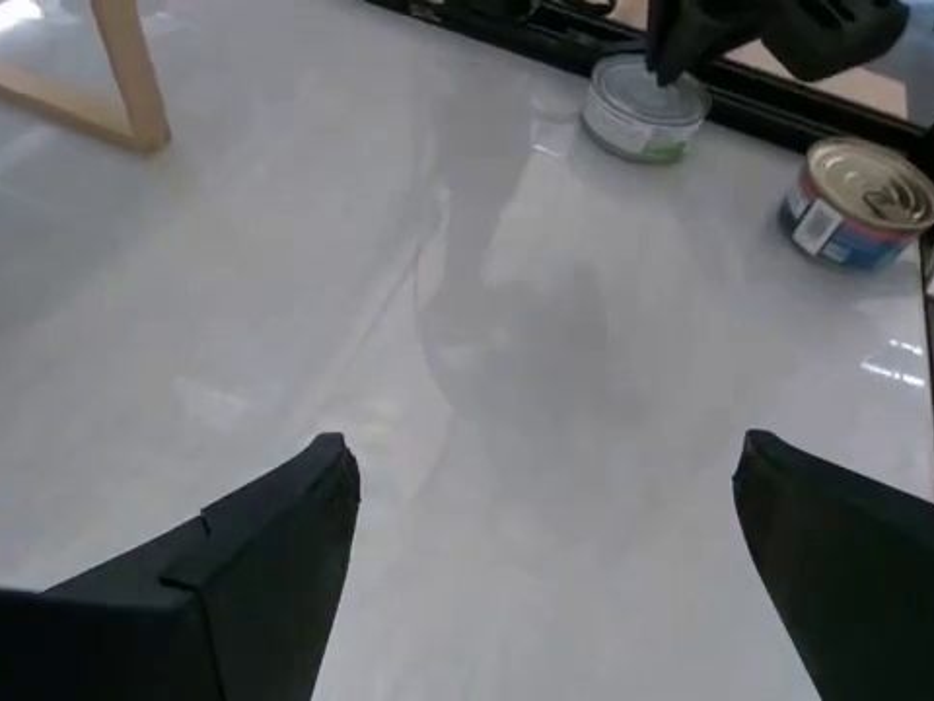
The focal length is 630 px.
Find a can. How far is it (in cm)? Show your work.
Position in the image: (862, 203)
Edge pixels: (797, 177), (918, 235)
Apparent span = √((918 - 797)² + (235 - 177)²) = 134 px
Actual span ≈ 7.6 cm
Depth = focal length · actual span / apparent span = 630 · 7.6 / 134 = 35.7 cm
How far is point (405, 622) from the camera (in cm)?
23.8
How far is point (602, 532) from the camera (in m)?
0.272
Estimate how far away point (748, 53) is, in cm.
51.1
